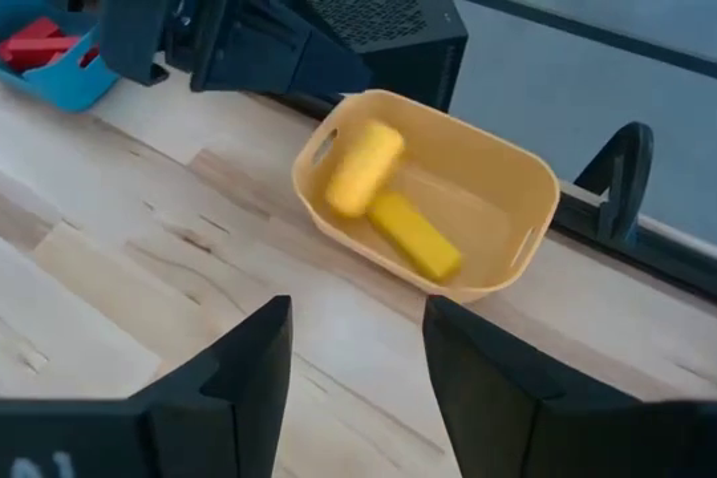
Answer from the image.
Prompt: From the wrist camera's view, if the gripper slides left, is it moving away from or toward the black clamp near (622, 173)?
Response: Away from.

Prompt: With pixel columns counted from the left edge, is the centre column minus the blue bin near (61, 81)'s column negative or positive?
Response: Positive.

